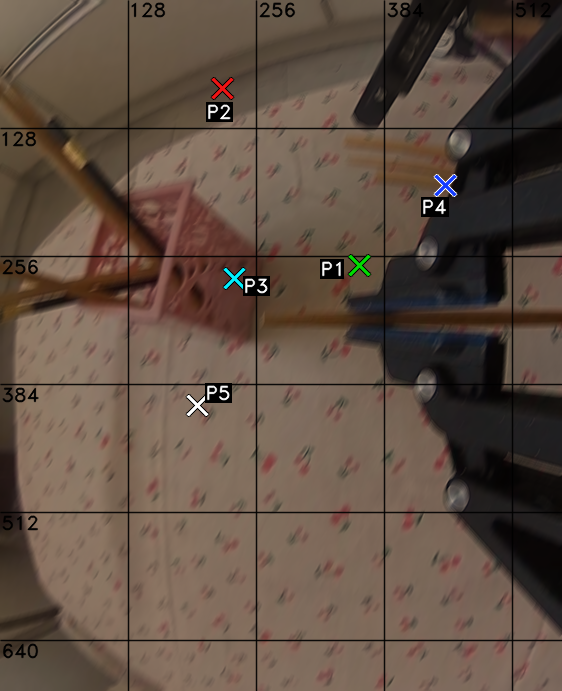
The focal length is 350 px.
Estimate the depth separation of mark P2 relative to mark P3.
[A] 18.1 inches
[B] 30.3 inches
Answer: [A]
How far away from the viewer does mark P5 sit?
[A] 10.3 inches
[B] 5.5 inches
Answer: [A]
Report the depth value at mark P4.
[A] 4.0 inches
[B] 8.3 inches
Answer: [B]
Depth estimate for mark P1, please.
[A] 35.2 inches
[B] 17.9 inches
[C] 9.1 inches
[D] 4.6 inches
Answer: [C]
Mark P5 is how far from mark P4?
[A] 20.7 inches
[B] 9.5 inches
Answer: [B]
